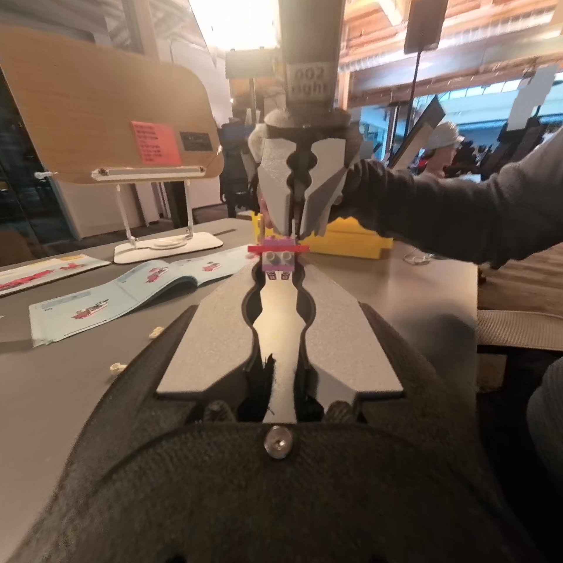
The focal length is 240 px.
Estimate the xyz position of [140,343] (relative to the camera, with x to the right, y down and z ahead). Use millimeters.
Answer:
(-152, 67, 253)

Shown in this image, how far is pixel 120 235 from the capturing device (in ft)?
11.316

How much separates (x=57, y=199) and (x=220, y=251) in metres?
4.023

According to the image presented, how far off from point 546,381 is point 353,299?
28.0cm

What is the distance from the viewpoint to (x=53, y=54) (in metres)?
0.393

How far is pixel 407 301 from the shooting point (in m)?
0.318

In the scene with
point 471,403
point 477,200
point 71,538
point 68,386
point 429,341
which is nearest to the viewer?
point 71,538

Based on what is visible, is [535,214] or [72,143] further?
[72,143]

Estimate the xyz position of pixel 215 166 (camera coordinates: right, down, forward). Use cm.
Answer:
(-16.1, -28.1, 57.9)

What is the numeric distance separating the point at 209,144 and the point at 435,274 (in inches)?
22.15

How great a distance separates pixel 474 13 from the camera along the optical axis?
370.2 cm

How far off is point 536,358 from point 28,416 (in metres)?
0.540

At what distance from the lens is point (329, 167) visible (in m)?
0.159

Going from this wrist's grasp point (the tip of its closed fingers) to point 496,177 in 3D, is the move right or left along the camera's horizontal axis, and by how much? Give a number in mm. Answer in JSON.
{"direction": "right", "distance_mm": 260}

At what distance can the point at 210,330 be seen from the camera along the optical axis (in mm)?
83

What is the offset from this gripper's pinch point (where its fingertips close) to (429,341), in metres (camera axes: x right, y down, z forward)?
(0.155, 0.078, 0.095)

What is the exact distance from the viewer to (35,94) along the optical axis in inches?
14.99

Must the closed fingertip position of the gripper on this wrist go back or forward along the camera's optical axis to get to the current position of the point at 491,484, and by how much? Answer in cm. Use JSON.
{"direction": "back", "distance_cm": 10.4}

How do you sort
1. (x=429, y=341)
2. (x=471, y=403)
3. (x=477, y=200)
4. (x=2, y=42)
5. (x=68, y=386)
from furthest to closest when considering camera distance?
(x=2, y=42) > (x=477, y=200) > (x=429, y=341) > (x=68, y=386) > (x=471, y=403)

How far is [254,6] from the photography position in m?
0.683

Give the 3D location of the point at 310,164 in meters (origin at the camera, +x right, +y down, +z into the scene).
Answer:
(0.022, -0.088, 0.178)

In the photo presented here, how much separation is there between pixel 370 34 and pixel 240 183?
4422mm

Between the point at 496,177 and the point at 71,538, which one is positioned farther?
the point at 496,177

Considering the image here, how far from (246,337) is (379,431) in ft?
0.150

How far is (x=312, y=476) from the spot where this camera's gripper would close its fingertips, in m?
0.119

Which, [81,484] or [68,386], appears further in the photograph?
[68,386]

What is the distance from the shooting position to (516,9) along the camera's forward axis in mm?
3490
